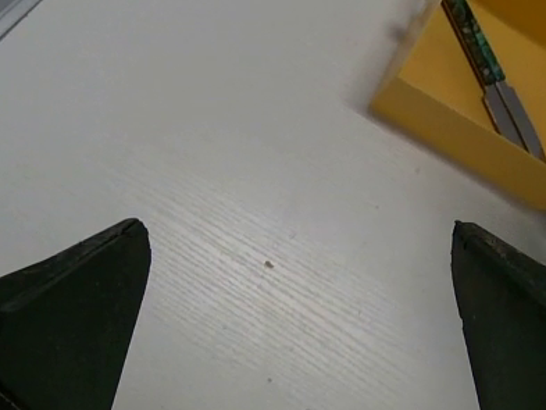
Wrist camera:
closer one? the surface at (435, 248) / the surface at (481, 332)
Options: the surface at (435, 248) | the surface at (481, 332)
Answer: the surface at (481, 332)
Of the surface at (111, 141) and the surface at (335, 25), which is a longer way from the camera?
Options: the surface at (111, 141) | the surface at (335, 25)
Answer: the surface at (335, 25)
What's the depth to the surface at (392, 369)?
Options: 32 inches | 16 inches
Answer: 16 inches
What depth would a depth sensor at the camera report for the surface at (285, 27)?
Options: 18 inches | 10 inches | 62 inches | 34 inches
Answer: 18 inches
